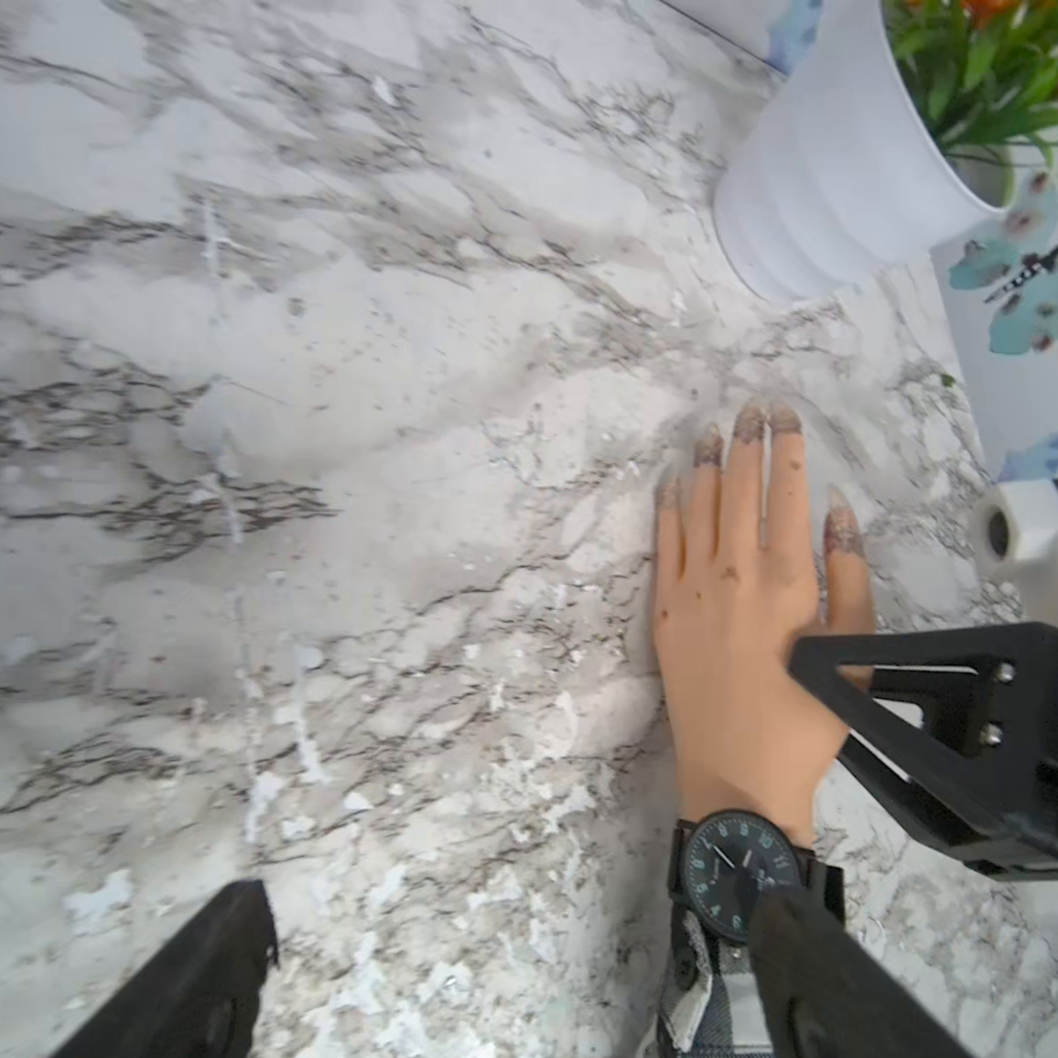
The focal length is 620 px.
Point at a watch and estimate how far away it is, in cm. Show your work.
Position in the image: (733, 856)
Endpoints: (670, 890), (815, 858)
Apparent size = √((815 - 670)² + (890 - 858)²) = 148 px
Physical size ≈ 5.3 cm
Depth = focal length × physical size / apparent size = 620 × 5.3 / 148 = 22.2 cm
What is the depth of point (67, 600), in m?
0.179
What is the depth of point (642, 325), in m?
0.333
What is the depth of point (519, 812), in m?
0.239
